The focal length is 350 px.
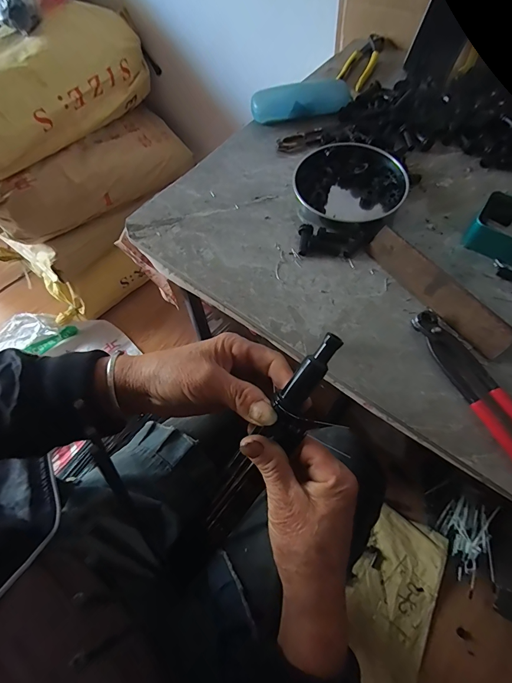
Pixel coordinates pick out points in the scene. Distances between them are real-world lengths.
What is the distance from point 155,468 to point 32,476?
0.153m

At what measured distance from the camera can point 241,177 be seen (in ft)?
1.640

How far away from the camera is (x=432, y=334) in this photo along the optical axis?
36.7 centimetres

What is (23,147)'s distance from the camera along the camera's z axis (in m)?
0.848

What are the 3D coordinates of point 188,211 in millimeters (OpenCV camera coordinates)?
(-89, -172, 468)

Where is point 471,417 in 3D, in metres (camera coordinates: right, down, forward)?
(0.206, 0.072, 0.339)

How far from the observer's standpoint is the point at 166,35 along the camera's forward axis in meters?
1.215

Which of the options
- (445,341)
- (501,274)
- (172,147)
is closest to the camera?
(445,341)

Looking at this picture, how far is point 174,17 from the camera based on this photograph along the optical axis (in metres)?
1.193

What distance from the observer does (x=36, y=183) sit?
0.943 meters

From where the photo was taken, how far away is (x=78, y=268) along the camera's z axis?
1.158 m

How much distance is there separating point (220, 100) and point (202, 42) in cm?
18.5

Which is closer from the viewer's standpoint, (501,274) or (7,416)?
(7,416)

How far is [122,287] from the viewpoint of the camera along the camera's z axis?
1303 mm

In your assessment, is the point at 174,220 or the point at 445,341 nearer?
the point at 445,341

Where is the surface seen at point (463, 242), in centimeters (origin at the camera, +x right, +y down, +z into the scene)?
(25.6, -12.2, 43.7)

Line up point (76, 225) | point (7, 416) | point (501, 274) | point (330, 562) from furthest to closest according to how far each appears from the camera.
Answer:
1. point (76, 225)
2. point (501, 274)
3. point (7, 416)
4. point (330, 562)

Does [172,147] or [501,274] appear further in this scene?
[172,147]

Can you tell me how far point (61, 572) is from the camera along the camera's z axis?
0.905ft

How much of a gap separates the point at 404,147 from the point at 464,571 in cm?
101.2

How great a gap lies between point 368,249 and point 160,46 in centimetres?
132.1

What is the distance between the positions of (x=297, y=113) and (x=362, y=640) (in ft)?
3.871

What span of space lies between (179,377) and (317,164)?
0.369 m
